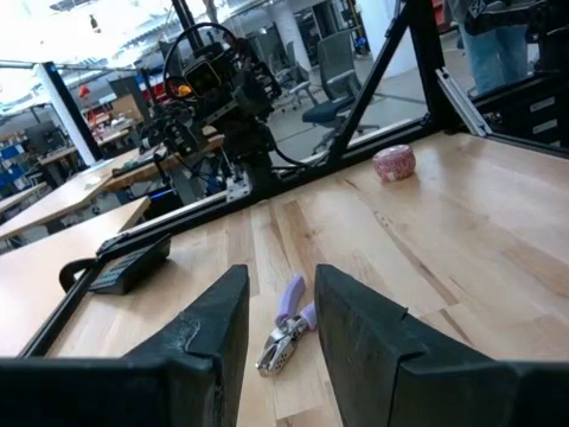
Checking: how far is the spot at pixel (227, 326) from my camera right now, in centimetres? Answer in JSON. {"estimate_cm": 6.8}
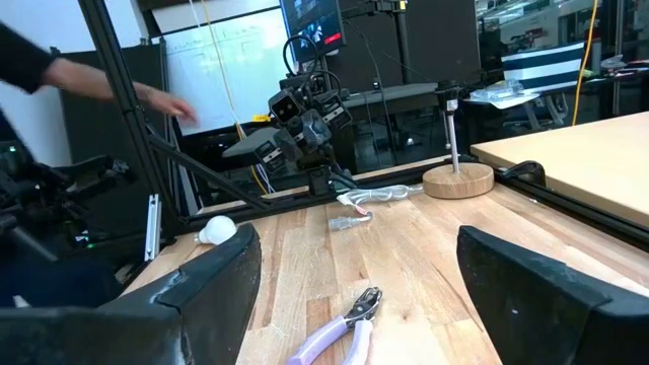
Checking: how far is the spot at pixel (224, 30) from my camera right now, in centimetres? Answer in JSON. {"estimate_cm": 281.4}
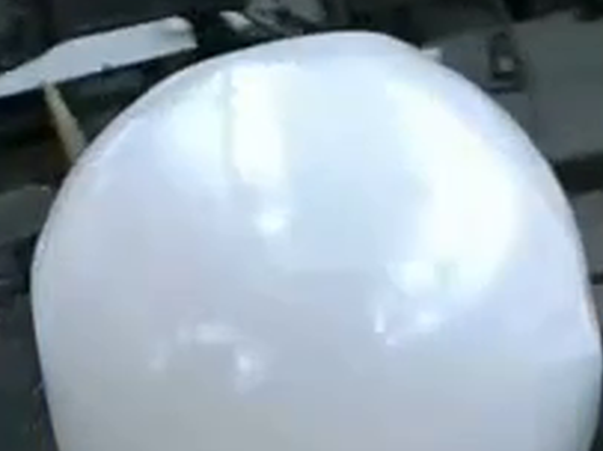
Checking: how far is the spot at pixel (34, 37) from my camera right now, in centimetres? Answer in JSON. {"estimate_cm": 44.0}
